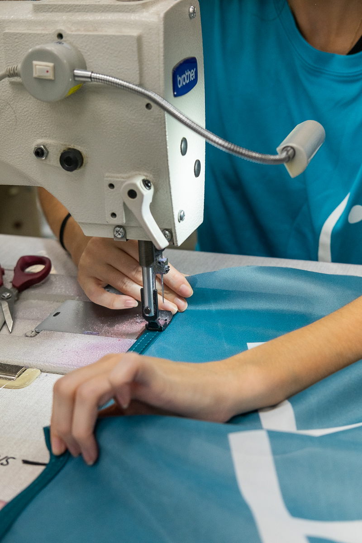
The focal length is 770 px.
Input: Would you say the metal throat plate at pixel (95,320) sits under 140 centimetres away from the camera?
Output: yes
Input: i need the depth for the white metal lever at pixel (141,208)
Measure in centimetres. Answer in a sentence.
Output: Seen from the camera, the white metal lever at pixel (141,208) lies at a depth of 58.0 centimetres.
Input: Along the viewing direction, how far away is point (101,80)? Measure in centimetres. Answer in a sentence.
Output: Relative to the camera, point (101,80) sits at a depth of 54.9 centimetres.
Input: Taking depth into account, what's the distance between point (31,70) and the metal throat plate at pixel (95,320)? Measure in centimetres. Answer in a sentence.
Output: The estimated distance from the metal throat plate at pixel (95,320) to point (31,70) is 22.8 centimetres.
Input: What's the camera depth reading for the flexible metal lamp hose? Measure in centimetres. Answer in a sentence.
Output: Relative to the camera, the flexible metal lamp hose sits at a depth of 54.5 centimetres.
